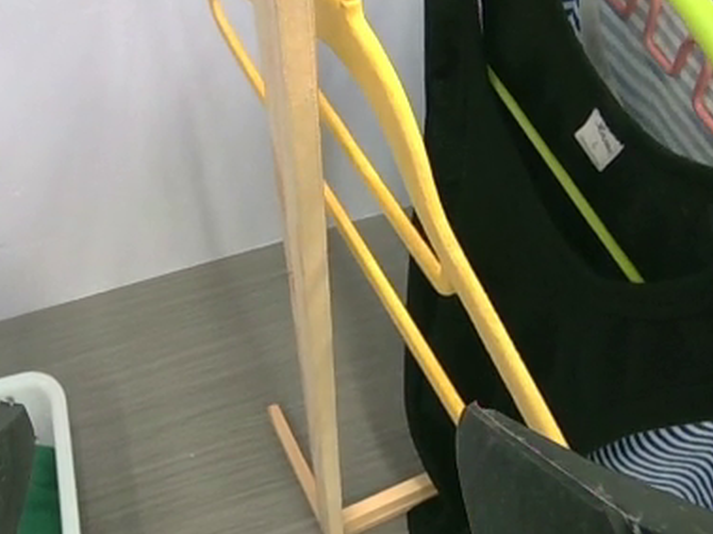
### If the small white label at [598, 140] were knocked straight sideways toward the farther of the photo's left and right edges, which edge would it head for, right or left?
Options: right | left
left

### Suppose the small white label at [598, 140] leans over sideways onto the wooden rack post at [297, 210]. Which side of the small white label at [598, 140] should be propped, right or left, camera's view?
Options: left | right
left

